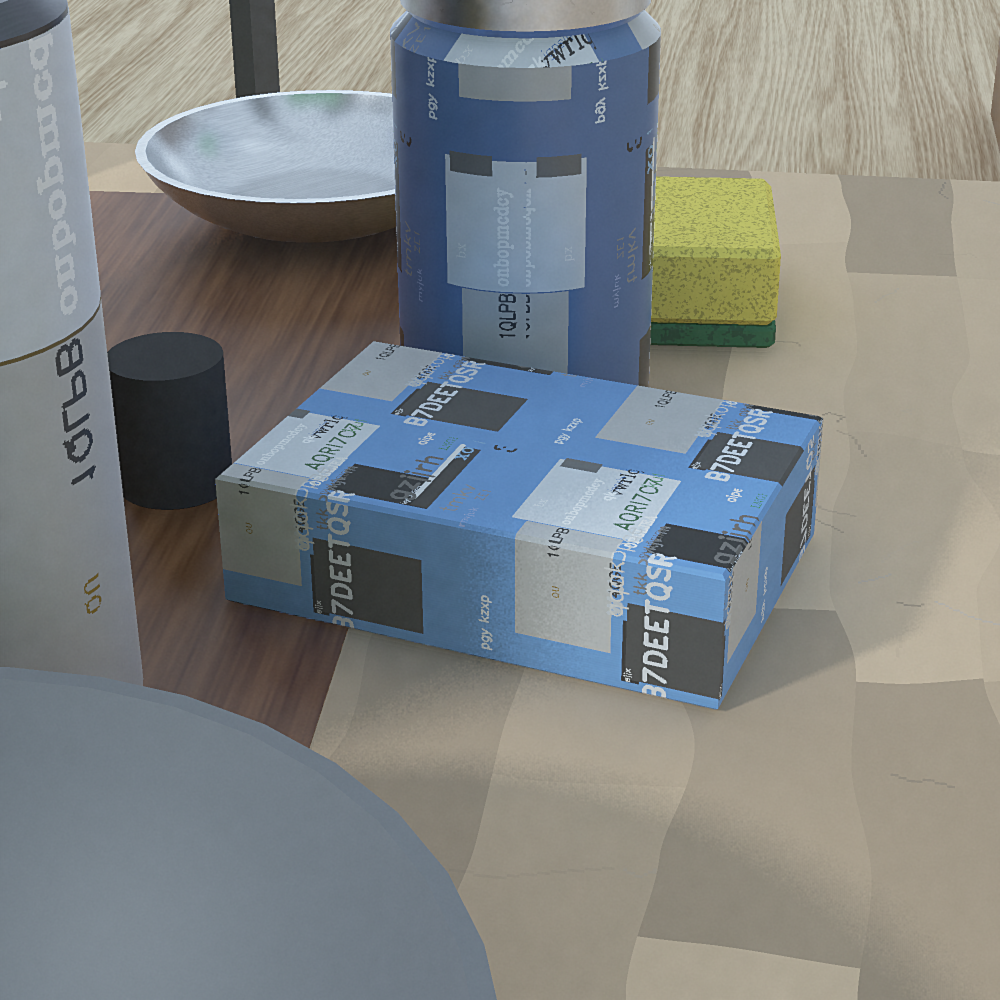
Along the viewing direction, how far away is the box @ (527, 518) (inches)? Answer: 14.3 inches
Give me the depth of the cap @ (170, 418). (Unit: inches) Answer: 16.4 inches
Could you check which is nearer to the camera, pixel (399, 365) or the bowl @ (281, 164)? Answer: Pixel (399, 365)
Figure out whether pixel (730, 489) or pixel (23, 954) is nearer the camera. Answer: Pixel (23, 954)
Pixel (393, 492) and pixel (103, 889): which of them is farther from the lens? Answer: Pixel (393, 492)
